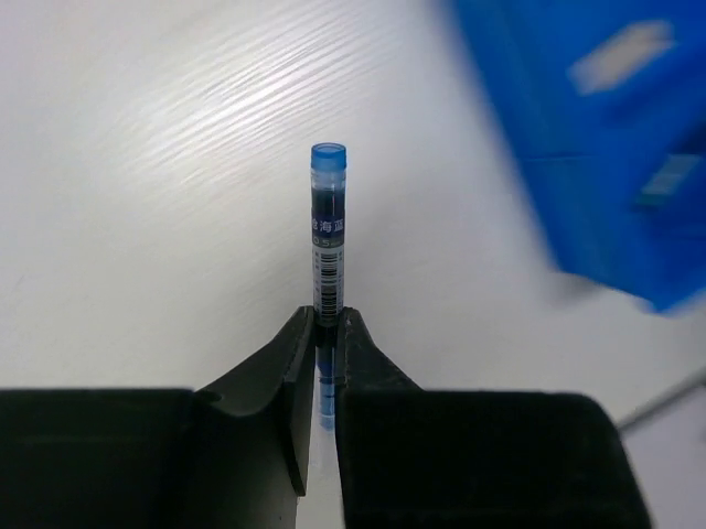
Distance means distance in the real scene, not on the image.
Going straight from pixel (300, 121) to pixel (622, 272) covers 19.4cm.
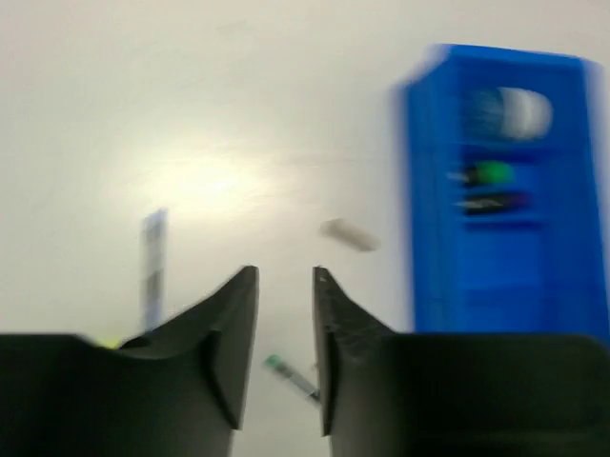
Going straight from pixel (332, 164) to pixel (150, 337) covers 35.2cm.
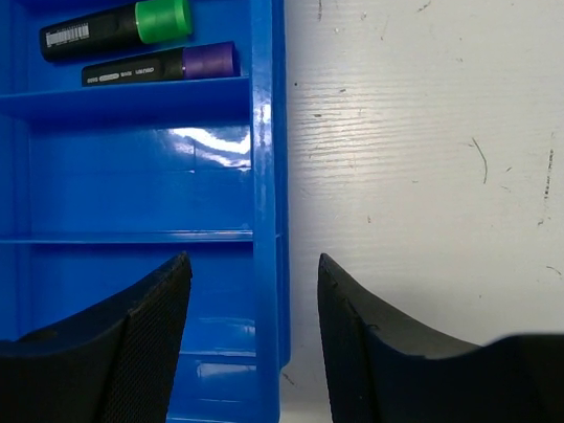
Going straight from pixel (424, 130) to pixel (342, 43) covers 7.5cm.
